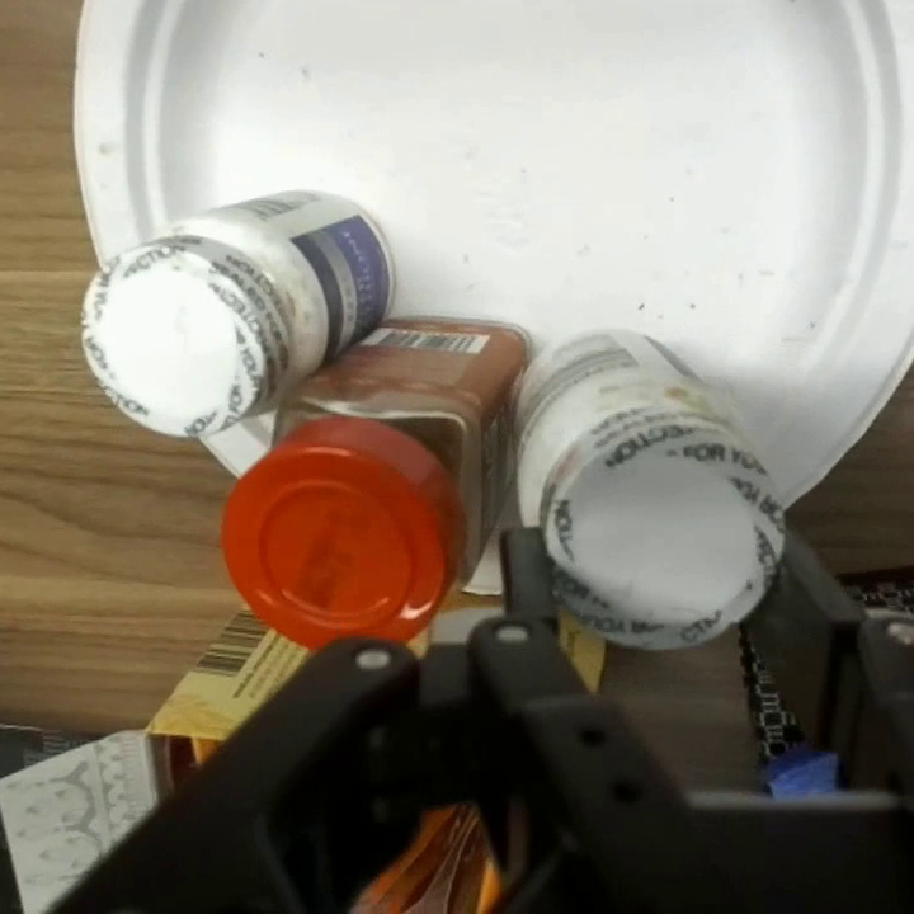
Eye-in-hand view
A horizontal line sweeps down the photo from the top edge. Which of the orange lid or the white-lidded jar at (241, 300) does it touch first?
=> The white-lidded jar.
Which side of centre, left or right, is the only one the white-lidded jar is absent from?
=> Right.
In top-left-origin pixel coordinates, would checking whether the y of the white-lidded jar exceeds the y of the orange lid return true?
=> No.
